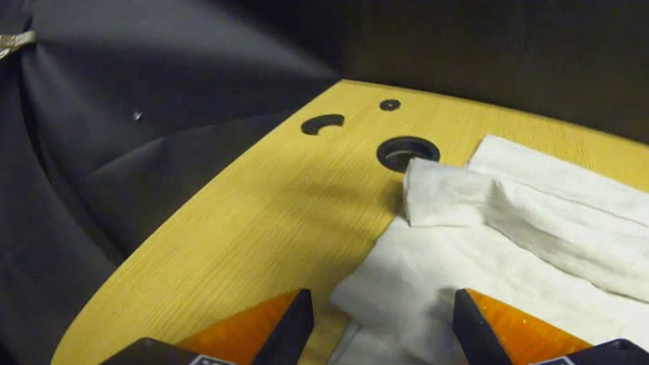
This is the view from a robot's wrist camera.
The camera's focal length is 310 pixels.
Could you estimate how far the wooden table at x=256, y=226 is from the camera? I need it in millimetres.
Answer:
I'd estimate 203 mm.
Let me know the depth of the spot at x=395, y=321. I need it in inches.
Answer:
About 5.3 in from the camera.
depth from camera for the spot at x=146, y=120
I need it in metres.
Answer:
That's 0.424 m.
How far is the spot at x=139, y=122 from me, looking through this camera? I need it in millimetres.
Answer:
The spot at x=139, y=122 sits about 422 mm away.
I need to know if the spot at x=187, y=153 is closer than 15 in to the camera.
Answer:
no
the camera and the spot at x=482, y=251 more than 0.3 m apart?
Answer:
no
